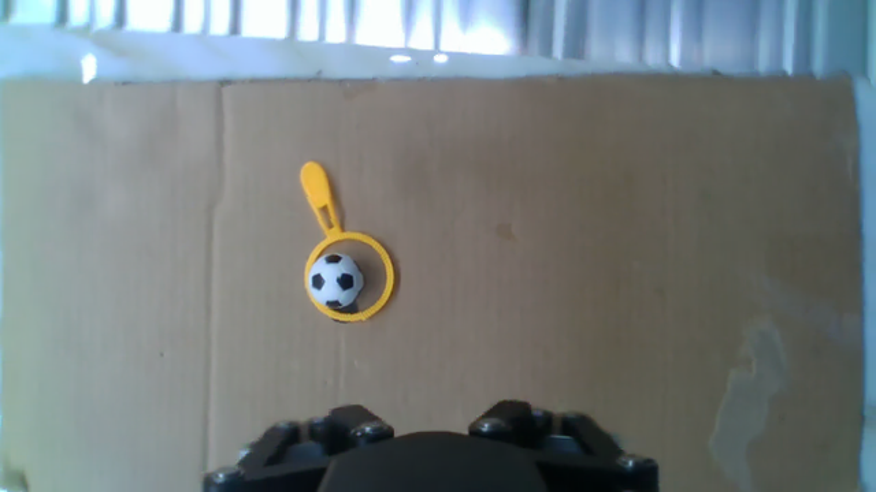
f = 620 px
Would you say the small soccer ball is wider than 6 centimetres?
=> No.
